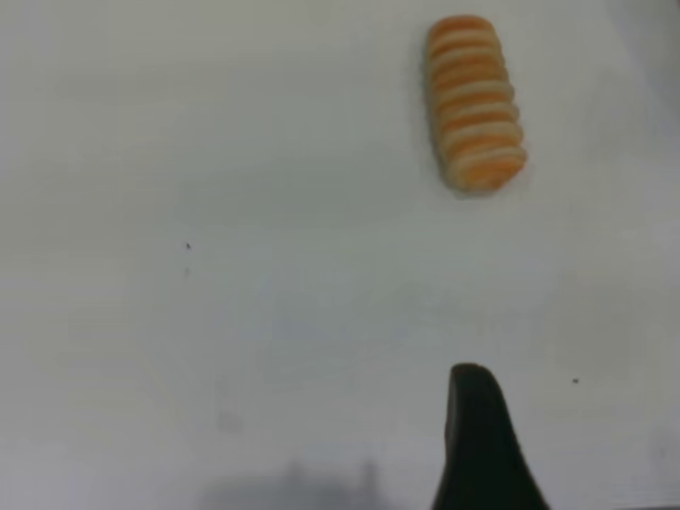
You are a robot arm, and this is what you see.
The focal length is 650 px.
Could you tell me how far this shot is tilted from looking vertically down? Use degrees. 18
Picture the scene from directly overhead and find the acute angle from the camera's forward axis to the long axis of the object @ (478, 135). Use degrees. 9
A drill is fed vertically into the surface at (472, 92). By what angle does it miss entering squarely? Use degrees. 12
